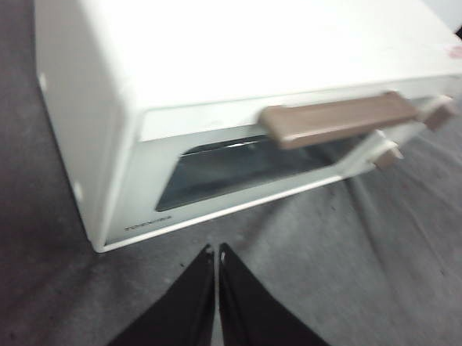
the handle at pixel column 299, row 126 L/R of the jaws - right
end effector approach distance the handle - 98 millimetres
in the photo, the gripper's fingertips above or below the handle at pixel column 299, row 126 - below
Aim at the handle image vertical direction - up
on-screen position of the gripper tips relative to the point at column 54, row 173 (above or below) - below
